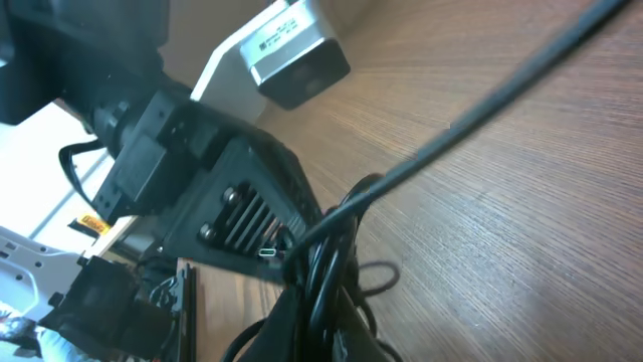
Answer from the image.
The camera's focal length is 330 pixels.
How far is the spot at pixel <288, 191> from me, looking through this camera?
5.8 inches
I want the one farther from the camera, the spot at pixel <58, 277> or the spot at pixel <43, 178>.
the spot at pixel <43, 178>
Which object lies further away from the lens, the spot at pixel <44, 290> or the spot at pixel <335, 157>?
the spot at pixel <335, 157>
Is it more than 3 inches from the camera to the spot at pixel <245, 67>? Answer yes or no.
yes
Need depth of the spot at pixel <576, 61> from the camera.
11.6 inches
